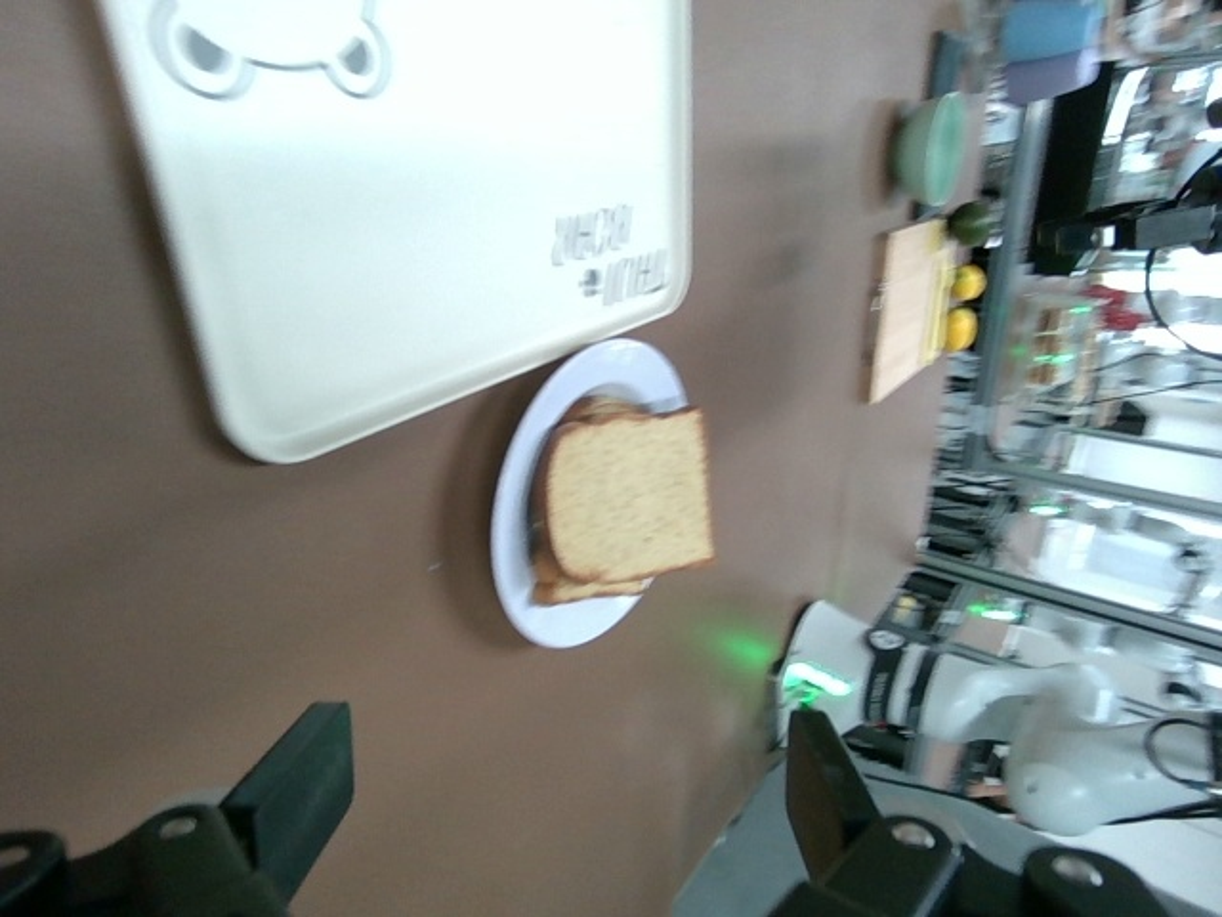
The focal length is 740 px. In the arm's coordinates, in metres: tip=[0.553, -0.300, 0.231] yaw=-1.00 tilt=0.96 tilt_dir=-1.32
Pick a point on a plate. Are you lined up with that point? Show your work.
Plate: pixel (621, 367)
Spot straight below the gripper: (119, 510)
Error right in the picture ≈ 0.308 m
Error up in the picture ≈ 0.003 m
Picture right, in the arm's axes = (cos(yaw), sin(yaw)) = (cos(-1.00), sin(-1.00)) = (0.540, -0.841)
Picture up, in the arm's axes = (-sin(yaw), cos(yaw)) = (0.841, 0.540)
Move = error right × picture right + error up × picture up = 0.308 × (0.540, -0.841) + 0.003 × (0.841, 0.540) = (0.169, -0.257) m
New position = tip + move = (0.553, -0.300) + (0.169, -0.257) = (0.722, -0.557) m
Distance to move = √(0.169² + (-0.257)²) = 0.308 m
Lined up (within 0.02 m)? 0.308 ≥ 0.02, so no
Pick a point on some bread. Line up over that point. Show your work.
Bread: pixel (621, 482)
Spot straight below the gripper: (119, 510)
Error right in the picture ≈ 0.262 m
Error up in the picture ≈ -0.060 m (as if seen from straight overhead; perspective puts the point's pixel above the landing spot)
Picture right, in the arm's axes = (cos(yaw), sin(yaw)) = (cos(-1.00), sin(-1.00)) = (0.540, -0.841)
Picture up, in the arm's axes = (-sin(yaw), cos(yaw)) = (0.841, 0.540)
Move = error right × picture right + error up × picture up = 0.262 × (0.540, -0.841) + (-0.060) × (0.841, 0.540) = (0.091, -0.253) m
New position = tip + move = (0.553, -0.300) + (0.091, -0.253) = (0.644, -0.553) m
Distance to move = √(0.091² + (-0.253)²) = 0.269 m
Already lined up (within 0.02 m)? 0.269 ≥ 0.02, so no
